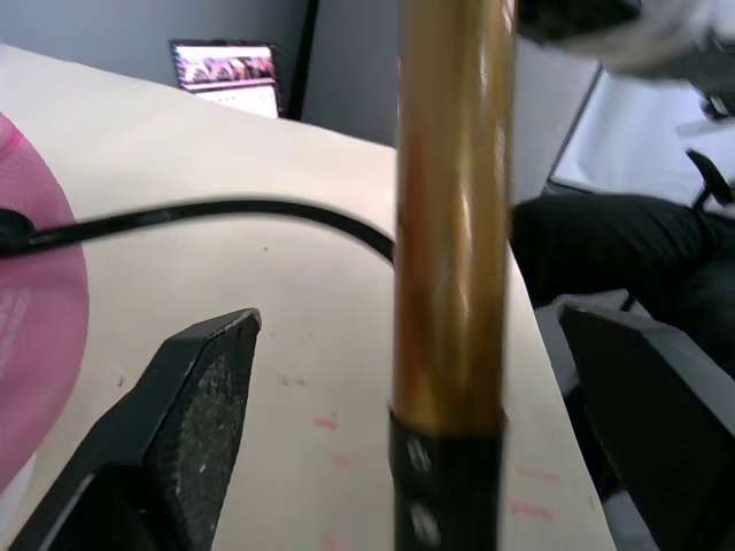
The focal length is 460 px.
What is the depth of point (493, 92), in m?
0.079
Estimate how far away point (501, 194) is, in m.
0.082
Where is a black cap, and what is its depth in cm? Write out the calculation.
Location: (447, 475)
Endpoints: (394, 480), (500, 480)
Apparent size = 500 − 394 = 106 px
True size ≈ 2.0 cm
Distance = focal length × true size / apparent size = 460 × 2.0 / 106 = 8.7 cm
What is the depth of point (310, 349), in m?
0.240
